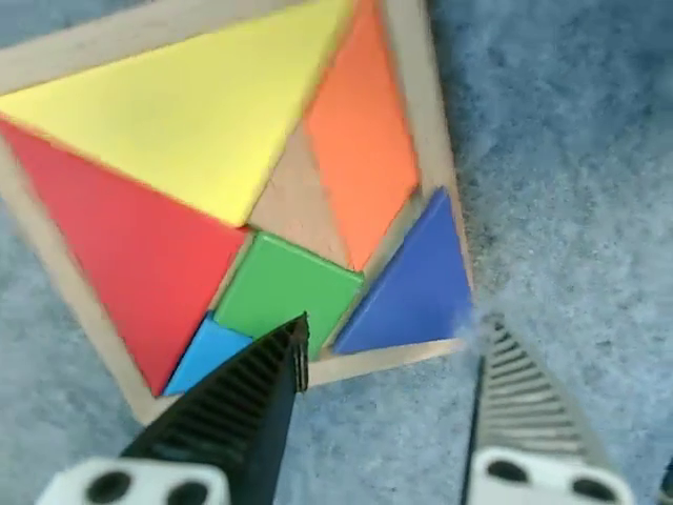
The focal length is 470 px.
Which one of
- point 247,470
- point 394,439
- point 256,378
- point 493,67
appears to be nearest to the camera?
point 247,470

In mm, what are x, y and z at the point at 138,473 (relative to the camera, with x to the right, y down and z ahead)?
(-31, 34, 74)

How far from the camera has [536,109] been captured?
5.20 inches

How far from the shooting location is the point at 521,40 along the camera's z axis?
124mm

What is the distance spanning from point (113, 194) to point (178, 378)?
65 millimetres

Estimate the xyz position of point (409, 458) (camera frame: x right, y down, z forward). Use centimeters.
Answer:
(3.0, 8.4, 19.5)

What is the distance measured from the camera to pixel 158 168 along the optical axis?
4.91 inches

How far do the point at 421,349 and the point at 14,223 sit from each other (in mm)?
132

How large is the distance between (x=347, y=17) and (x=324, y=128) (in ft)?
0.085

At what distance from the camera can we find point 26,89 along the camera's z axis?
0.115 meters

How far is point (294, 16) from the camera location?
110 millimetres

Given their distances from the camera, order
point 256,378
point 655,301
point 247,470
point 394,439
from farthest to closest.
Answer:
point 394,439, point 655,301, point 256,378, point 247,470

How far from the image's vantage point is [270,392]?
0.100m

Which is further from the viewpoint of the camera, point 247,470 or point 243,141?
point 243,141

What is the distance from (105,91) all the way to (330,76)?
5.5 cm

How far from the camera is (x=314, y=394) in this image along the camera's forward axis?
17.7cm

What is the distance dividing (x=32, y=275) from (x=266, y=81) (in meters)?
0.098

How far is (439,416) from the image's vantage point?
7.25 inches

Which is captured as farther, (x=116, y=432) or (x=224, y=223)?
(x=116, y=432)

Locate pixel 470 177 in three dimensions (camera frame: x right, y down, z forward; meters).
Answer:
(0.039, -0.022, 0.140)

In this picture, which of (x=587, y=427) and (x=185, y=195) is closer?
(x=587, y=427)

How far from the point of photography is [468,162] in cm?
13.8

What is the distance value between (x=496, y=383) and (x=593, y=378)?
10.7cm
